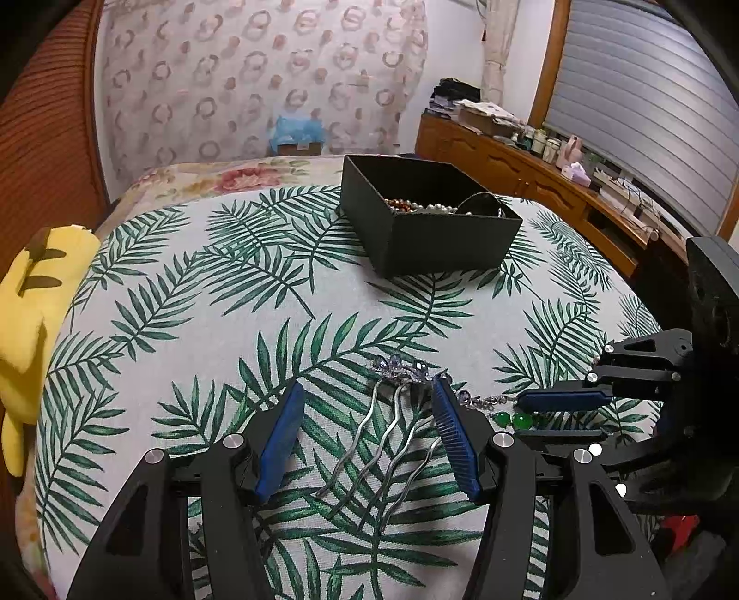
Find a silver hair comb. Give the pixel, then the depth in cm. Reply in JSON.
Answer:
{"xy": [384, 442], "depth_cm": 13.1}

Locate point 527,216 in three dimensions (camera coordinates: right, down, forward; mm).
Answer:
(245, -152, 372)

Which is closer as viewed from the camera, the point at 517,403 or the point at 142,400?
the point at 142,400

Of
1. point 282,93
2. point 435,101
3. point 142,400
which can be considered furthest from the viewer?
point 435,101

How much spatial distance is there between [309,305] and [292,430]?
101 mm

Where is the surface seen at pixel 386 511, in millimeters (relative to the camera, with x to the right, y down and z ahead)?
(8, 90, 107)

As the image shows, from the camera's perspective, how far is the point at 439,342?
180 mm

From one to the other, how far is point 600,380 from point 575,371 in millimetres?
63

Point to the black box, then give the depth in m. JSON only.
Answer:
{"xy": [430, 222], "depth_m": 0.184}

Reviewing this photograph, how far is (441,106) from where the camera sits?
169.9cm

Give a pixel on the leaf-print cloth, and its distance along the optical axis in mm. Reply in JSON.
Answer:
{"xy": [194, 296], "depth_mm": 175}

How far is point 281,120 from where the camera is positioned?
5.151 feet

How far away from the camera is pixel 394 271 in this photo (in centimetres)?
21.2

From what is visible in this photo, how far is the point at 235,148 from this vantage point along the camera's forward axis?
1572mm

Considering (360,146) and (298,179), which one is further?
(360,146)

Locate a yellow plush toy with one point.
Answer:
(33,323)

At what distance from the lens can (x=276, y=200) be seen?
0.902ft

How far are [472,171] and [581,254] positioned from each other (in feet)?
5.055

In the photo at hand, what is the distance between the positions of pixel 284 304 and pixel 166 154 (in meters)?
2.083

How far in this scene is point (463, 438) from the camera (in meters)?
0.080

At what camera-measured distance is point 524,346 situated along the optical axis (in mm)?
189
